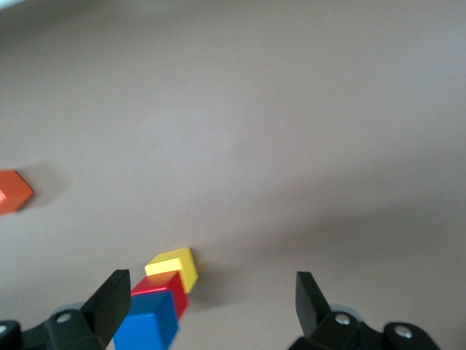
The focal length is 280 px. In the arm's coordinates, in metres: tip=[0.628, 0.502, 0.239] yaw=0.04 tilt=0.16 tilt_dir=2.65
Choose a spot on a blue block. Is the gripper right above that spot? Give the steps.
Blue block: pixel (149, 326)
Where the gripper would land: (248, 212)
Gap right in the image ≈ -0.087 m
Gap up in the image ≈ -0.090 m
Image right, in the arm's axes = (cos(yaw), sin(yaw)) = (cos(0.04), sin(0.04)) = (0.999, 0.040)
Image up, in the arm's axes = (-sin(yaw), cos(yaw)) = (-0.040, 0.999)
Move = gap right × image right + gap up × image up = -0.087 × (0.999, 0.040) + (-0.090) × (-0.040, 0.999) = (-0.083, -0.093) m
Goal = tip + move = (0.628, 0.502) + (-0.083, -0.093) = (0.545, 0.409) m
Length of the move = √((-0.083)² + (-0.093)²) = 0.125 m
Lined up (within 0.02 m)? 0.125 ≥ 0.02, so no
